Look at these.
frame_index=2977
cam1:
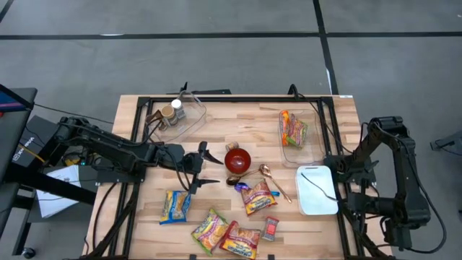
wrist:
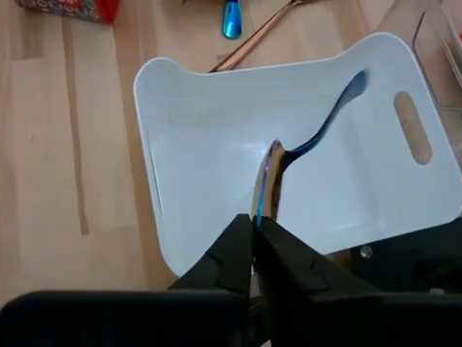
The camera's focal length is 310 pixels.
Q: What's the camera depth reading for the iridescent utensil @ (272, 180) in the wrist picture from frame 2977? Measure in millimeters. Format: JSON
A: {"estimate_mm": 118}
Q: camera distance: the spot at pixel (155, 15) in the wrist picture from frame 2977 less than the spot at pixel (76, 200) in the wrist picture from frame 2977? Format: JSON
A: {"estimate": false}
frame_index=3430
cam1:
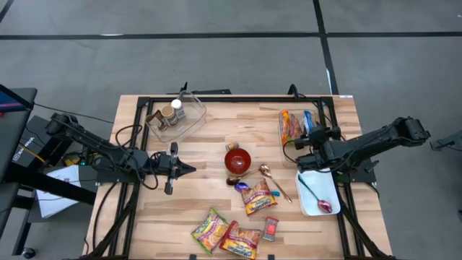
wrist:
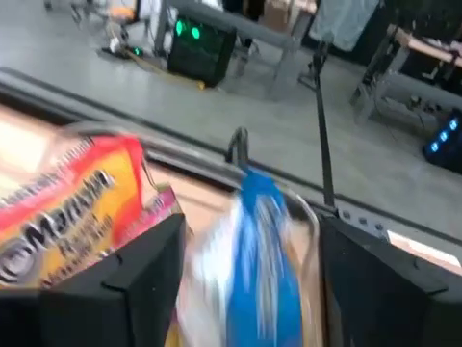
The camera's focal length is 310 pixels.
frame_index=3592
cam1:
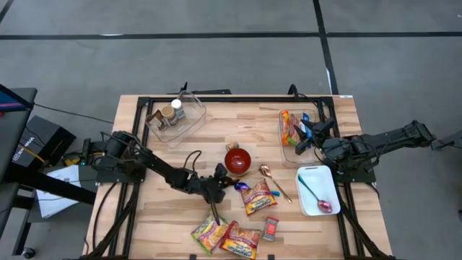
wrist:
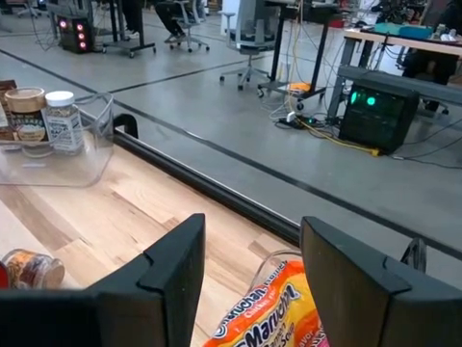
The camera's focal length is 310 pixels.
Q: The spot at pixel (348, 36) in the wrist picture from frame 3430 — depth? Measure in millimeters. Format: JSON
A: {"estimate_mm": 4816}
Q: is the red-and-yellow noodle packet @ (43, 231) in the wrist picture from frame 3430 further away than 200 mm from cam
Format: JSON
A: {"estimate": false}
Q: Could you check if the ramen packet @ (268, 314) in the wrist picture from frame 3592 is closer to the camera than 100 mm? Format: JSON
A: {"estimate": false}
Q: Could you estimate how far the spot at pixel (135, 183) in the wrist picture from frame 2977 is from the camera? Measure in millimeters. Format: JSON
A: {"estimate_mm": 253}
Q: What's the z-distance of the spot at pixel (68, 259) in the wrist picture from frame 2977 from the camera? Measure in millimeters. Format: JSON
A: {"estimate_mm": 232}
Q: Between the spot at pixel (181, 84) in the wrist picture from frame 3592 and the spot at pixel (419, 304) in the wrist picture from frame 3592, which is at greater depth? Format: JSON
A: {"estimate": "spot at pixel (181, 84) in the wrist picture from frame 3592"}
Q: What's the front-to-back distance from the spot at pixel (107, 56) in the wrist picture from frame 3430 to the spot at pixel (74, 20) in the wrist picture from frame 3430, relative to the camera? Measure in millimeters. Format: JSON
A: {"estimate_mm": 391}
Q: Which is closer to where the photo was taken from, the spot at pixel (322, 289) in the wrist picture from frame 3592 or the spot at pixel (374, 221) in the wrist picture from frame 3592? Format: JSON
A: {"estimate": "spot at pixel (322, 289) in the wrist picture from frame 3592"}
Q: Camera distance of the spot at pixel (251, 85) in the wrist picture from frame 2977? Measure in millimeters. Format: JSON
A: {"estimate_mm": 251}
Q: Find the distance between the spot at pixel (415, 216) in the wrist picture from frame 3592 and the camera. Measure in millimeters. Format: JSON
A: {"estimate_mm": 1955}
